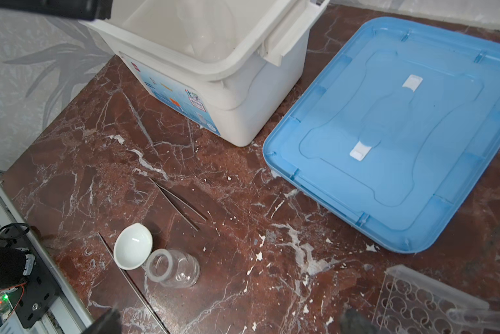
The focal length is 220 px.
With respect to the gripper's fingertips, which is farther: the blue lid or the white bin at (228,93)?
blue lid
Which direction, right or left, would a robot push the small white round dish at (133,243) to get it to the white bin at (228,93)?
right
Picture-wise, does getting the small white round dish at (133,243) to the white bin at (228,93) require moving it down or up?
up
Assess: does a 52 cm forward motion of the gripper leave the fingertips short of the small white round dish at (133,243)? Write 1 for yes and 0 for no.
0
